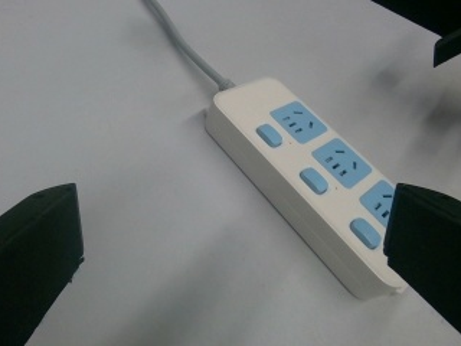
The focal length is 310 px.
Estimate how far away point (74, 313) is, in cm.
15.2
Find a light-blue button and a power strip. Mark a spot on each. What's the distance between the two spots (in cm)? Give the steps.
Light-blue button: pixel (362, 228), depth ≈ 18.1 cm
Power strip: pixel (326, 189), depth ≈ 19.5 cm
Offset in the image plane ≈ 2.7 cm
Depth offset = 19.5 − 18.1 = 1.4 cm
Straight-line distance = √(offset in the image plane² + depth offset²) = √(2.7² + 1.4²) = 3.0 cm
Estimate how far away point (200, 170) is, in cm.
21.9
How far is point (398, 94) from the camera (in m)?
0.343
